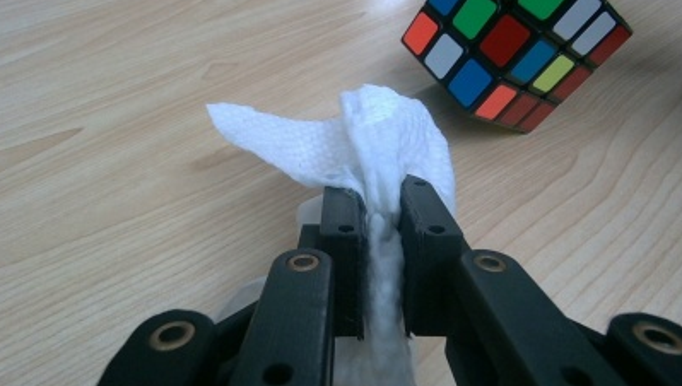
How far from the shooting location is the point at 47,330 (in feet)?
0.41

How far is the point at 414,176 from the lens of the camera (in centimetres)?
10.5

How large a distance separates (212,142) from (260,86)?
0.144 ft

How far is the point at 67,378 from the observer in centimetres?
11.6

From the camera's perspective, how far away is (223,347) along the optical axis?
63 mm

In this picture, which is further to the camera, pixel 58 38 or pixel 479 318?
pixel 58 38

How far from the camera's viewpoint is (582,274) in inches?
5.52

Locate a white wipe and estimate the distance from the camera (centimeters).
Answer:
[366,146], 10.4 centimeters

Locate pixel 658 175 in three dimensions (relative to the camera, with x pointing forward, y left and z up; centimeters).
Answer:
(16.9, -14.6, 0.8)

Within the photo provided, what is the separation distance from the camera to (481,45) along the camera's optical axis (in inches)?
5.59

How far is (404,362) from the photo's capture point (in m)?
0.09

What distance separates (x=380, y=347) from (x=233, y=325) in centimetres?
3.5

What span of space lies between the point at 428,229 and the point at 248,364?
1.77 inches

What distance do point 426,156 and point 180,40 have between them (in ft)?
0.58

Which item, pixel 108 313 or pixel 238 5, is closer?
pixel 108 313

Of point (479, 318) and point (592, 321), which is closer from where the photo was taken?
point (479, 318)

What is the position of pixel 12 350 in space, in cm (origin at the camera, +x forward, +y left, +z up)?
(12.0, 10.7, -5.2)

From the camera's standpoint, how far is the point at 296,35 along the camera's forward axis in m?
0.23
